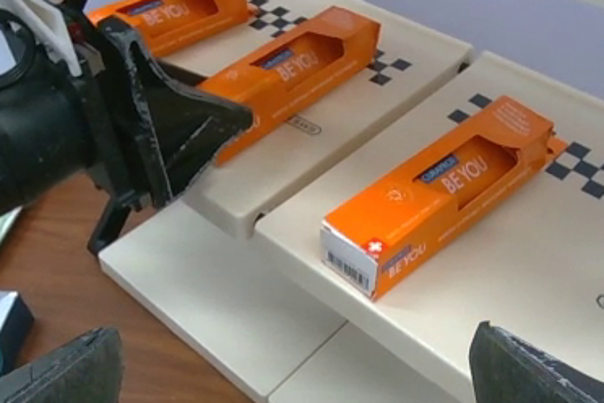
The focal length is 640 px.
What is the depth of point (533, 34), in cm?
66.6
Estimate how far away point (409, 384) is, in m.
0.52
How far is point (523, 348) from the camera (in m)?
0.12
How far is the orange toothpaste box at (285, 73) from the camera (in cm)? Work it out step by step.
Physical size ≈ 4.5 cm
Edges: (267, 46), (306, 104)
Size in the image = sqrt((306 - 267)^2 + (104 - 46)^2) = 70 px
Depth = focal length * physical size / size in the image = 640 * 4.5 / 70 = 41.1 cm
